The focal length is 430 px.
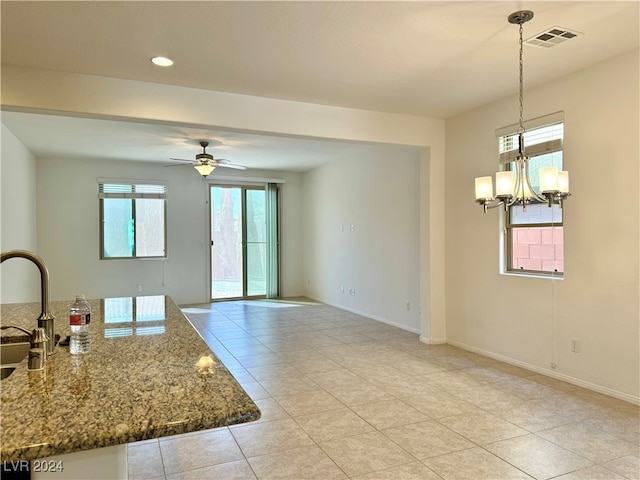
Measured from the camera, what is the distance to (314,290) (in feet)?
28.3

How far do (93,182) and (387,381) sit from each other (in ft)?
20.3

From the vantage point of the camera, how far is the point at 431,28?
278cm

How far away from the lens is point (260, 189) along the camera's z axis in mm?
8766

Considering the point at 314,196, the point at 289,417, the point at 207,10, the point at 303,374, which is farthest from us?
the point at 314,196

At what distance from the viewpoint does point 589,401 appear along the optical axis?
10.7 ft

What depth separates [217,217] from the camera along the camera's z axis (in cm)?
842

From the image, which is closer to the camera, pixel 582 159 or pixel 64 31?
pixel 64 31

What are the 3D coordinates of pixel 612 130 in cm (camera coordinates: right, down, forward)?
(225, -84, 332)

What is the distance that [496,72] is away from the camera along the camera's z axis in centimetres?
357

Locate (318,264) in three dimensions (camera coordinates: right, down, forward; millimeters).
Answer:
(-29, 480, 8477)

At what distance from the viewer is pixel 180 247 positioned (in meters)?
8.06

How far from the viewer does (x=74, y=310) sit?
1.54 m

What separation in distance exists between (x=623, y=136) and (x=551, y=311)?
1.54 metres

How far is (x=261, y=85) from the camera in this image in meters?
3.80

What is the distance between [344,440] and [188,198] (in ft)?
20.8

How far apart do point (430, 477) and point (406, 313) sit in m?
3.66

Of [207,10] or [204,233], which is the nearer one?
[207,10]

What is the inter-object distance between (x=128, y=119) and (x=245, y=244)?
5.06 meters

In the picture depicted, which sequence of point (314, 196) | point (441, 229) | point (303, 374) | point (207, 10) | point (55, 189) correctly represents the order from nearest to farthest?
point (207, 10) < point (303, 374) < point (441, 229) < point (55, 189) < point (314, 196)

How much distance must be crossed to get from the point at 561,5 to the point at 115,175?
23.3 ft

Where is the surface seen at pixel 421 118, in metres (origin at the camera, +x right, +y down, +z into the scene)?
(1.15, -1.38, 4.90)

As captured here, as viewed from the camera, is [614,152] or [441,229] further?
[441,229]
